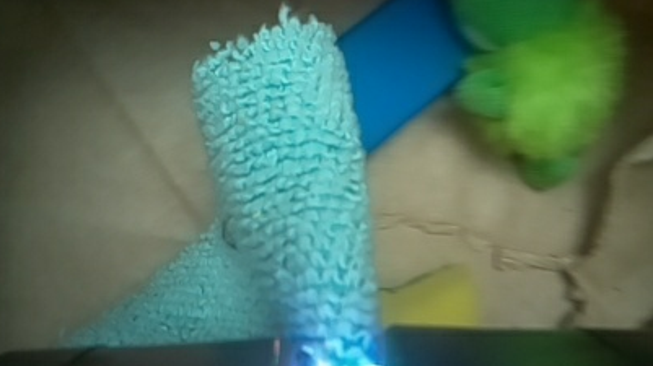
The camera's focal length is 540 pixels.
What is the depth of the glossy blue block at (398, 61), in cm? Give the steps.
True span ≈ 2.9 cm
Endpoints: (366, 18), (429, 103)
Span in pixels = √((429 - 366)² + (103 - 18)²) = 106 px
Depth = focal length · true span / span in pixels = 540 · 2.9 / 106 = 14.8 cm
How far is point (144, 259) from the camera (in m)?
0.144
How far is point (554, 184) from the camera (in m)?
0.161
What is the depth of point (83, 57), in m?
0.146
